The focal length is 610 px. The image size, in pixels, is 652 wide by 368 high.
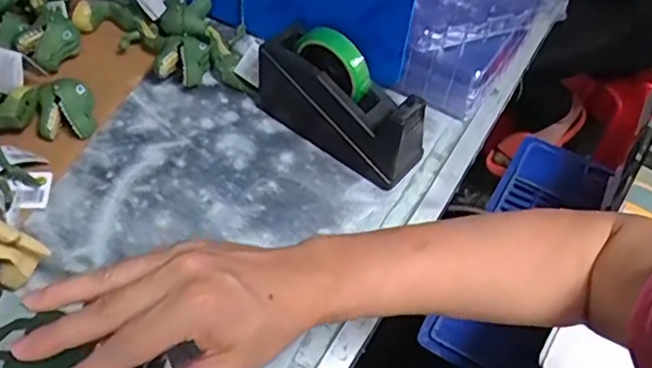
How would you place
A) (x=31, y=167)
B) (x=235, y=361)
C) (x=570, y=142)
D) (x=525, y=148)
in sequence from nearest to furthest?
(x=235, y=361)
(x=31, y=167)
(x=525, y=148)
(x=570, y=142)

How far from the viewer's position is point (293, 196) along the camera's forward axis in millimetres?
675

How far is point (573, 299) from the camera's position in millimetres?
395

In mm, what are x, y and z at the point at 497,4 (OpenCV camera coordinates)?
(214, -224, 760)

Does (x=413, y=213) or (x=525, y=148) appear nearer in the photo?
(x=413, y=213)

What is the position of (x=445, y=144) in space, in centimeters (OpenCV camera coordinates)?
(14.6, -4.8, 74.3)

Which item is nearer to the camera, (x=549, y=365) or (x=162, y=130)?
(x=549, y=365)

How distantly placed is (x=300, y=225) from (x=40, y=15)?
1.358ft

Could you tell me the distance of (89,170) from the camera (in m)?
0.681

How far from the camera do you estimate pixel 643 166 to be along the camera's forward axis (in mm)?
736

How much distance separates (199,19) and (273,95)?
0.532 ft

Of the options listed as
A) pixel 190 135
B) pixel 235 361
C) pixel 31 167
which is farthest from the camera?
pixel 190 135

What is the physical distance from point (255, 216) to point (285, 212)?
0.105 ft

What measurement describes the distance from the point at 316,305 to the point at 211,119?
1.421ft

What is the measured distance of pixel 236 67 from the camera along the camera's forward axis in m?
0.755

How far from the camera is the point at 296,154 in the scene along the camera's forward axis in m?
0.714

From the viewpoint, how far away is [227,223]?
0.653 meters

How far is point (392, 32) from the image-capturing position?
73.7 centimetres

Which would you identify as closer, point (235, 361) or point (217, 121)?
point (235, 361)

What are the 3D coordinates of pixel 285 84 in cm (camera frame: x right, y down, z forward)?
(-4.7, -11.4, 69.3)

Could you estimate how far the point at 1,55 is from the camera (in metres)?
0.684

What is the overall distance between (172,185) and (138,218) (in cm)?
5.2

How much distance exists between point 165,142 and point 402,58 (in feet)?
0.993
